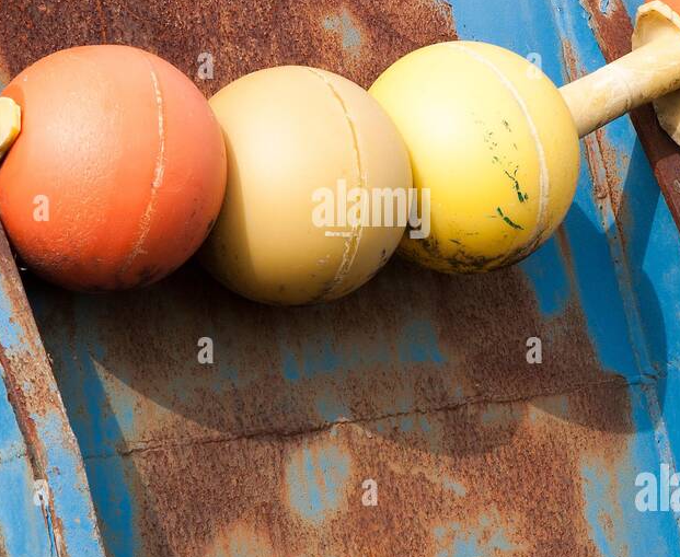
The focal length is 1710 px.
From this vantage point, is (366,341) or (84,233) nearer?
(84,233)

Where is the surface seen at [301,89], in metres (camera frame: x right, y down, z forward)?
(-0.08, -0.38, 3.41)

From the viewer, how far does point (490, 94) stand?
3536 mm

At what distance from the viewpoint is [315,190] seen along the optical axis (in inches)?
131

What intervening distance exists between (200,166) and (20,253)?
39 centimetres

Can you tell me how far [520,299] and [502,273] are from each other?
0.25 feet

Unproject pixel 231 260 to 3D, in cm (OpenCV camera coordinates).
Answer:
(-22, -4, 342)

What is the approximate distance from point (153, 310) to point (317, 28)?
0.82 metres

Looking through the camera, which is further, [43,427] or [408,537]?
[408,537]

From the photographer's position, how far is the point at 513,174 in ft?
11.5

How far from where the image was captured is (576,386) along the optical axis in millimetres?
3970

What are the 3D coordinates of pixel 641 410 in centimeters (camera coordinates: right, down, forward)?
(71, 31, 400)

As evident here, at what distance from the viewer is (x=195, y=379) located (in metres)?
3.59

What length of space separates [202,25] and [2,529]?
126cm

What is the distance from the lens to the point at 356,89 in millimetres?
3455

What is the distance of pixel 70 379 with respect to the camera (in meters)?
3.48

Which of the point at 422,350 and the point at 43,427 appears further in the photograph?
the point at 422,350

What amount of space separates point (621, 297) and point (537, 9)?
2.46ft

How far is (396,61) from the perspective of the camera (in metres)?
3.83

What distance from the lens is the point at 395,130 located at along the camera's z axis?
3455 mm

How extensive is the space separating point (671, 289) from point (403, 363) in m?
0.73
